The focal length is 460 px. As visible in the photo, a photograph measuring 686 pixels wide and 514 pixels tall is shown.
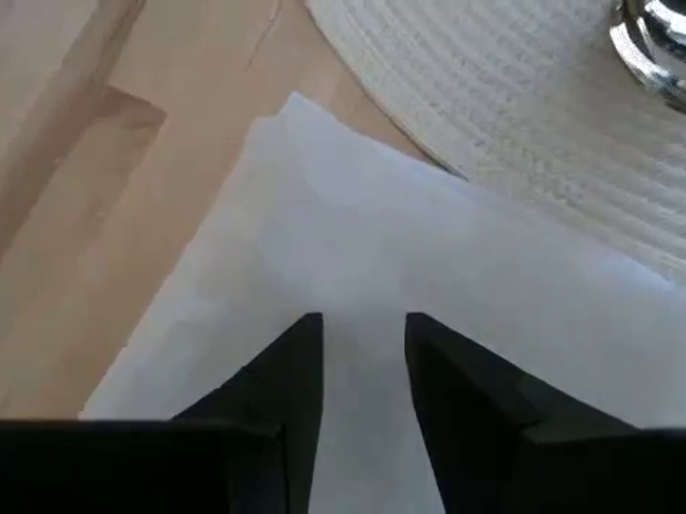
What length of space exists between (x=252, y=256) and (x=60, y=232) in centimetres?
5.9

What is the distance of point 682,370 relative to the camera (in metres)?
0.109

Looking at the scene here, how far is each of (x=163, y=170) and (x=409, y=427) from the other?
0.098 m

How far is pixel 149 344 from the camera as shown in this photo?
0.121 metres

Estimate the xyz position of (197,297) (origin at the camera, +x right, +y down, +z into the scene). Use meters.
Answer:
(-0.040, 0.011, 0.123)

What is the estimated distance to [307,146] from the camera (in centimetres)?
13.2

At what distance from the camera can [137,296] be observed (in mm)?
125

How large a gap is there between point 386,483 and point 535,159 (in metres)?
0.091

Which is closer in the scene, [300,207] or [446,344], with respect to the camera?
[446,344]

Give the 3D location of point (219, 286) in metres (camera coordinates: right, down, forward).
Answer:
(-0.034, 0.008, 0.124)

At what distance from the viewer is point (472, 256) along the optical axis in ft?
0.385

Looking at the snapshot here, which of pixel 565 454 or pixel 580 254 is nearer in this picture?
pixel 565 454

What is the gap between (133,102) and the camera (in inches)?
5.48

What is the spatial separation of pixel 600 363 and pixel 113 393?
122 millimetres

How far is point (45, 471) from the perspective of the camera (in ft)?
0.108

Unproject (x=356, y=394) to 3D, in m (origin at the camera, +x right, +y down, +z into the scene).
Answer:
(0.003, 0.034, 0.112)

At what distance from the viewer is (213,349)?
4.67 inches

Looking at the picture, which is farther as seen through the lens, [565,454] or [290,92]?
[290,92]

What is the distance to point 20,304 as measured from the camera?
12.6 centimetres

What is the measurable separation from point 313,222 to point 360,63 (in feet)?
0.168

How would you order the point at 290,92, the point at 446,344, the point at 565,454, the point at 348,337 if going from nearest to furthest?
the point at 565,454 → the point at 446,344 → the point at 348,337 → the point at 290,92

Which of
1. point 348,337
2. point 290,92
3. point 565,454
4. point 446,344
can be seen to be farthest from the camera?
point 290,92

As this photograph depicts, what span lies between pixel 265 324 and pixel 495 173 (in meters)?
0.072
